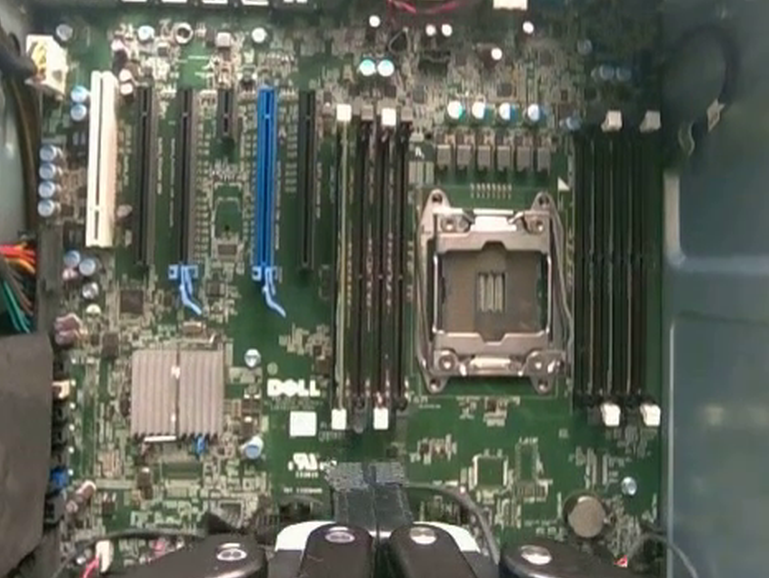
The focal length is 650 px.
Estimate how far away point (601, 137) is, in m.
0.34
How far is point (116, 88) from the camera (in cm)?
33.3
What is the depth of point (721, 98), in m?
0.30
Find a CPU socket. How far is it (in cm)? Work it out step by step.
Pixel: (492, 304)
Edges: (492, 376), (494, 209)
Apparent span = sqrt((494 - 492)**2 + (376 - 209)**2) = 167 px
Actual span ~ 8.6 cm
Depth = focal length * actual span / apparent span = 650 * 8.6 / 167 = 33.5 cm
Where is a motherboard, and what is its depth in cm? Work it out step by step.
Pixel: (360, 235)
Edges: (63, 263), (658, 267)
Apparent span = sqrt((658 - 63)**2 + (267 - 263)**2) = 595 px
Actual span ~ 31.0 cm
Depth = focal length * actual span / apparent span = 650 * 31.0 / 595 = 33.9 cm
